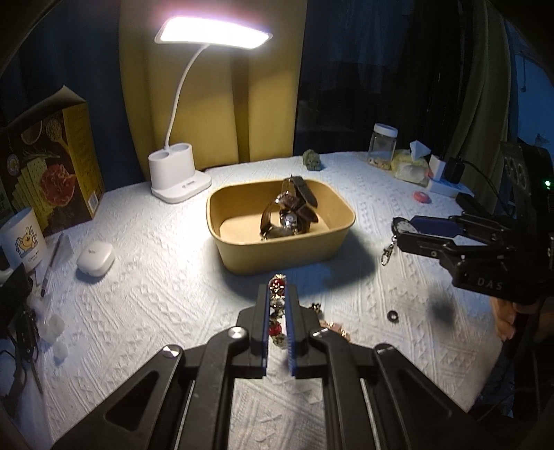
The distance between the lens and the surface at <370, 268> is 25 cm.
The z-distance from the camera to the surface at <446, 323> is 18 cm.
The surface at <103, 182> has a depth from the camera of 35 cm.
